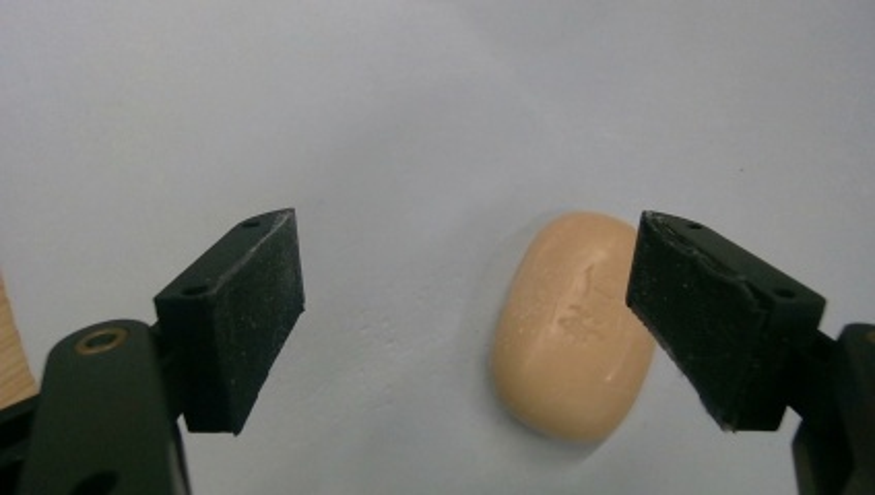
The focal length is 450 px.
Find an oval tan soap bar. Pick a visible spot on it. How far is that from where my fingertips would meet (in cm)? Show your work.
Where the fingertips would meet: pixel (457, 228), depth ≈ 10.8 cm
Oval tan soap bar: pixel (572, 345), depth ≈ 15.9 cm
Ahead = object depth - fingertip depth = 15.9 - 10.8 = 5.1 cm
Right of the fingertips ≈ 4.3 cm
Down from the fingertips ≈ 3.9 cm
Total distance = √(ahead² + right² + down²) = √(5.1² + 4.3² + 3.9²) = 7.7 cm
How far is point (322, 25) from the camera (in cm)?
25.9
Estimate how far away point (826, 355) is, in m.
0.068
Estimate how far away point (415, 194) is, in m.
0.214
